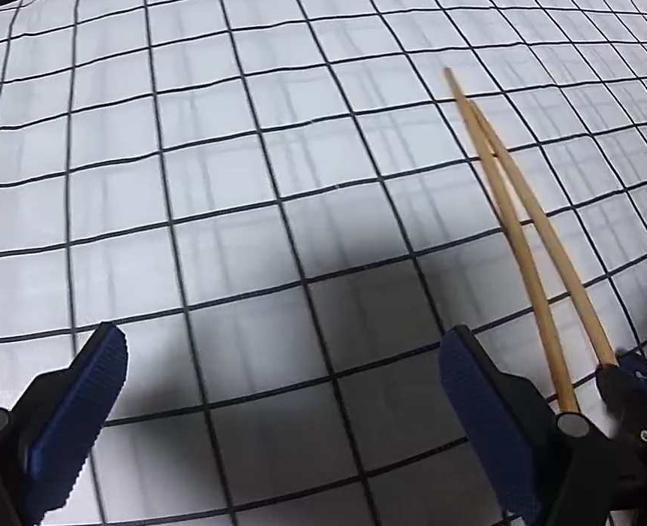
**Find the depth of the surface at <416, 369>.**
Close to 6.8 in.

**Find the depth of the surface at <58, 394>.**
Close to 3.1 in.

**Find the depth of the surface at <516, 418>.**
Close to 3.1 in.

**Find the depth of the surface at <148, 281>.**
Close to 6.9 in.

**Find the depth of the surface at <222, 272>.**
Close to 7.1 in.

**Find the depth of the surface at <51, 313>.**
Close to 6.5 in.

